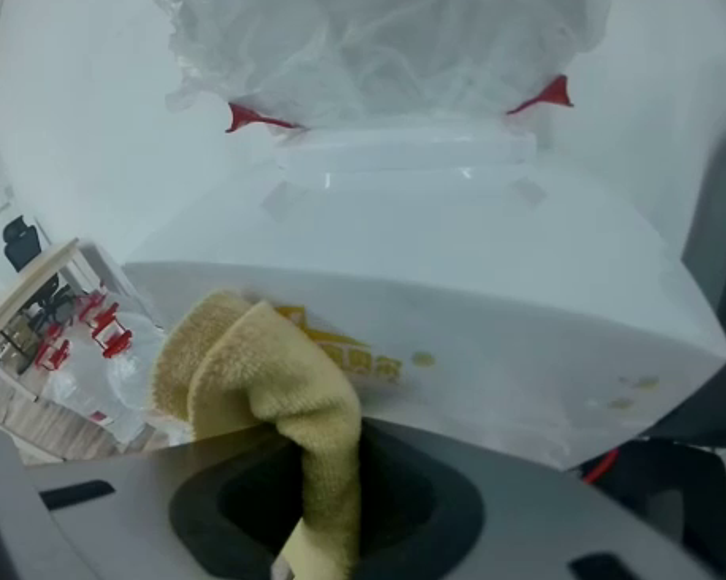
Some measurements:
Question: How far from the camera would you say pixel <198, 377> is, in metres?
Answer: 0.072 m.

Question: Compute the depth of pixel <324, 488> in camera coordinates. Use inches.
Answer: 3.0 in, roughly.

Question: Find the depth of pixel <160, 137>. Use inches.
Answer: 13.2 in.

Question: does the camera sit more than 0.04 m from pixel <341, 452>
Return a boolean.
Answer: True

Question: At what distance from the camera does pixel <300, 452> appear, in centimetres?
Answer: That's 7.8 cm.

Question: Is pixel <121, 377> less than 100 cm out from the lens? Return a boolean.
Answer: True

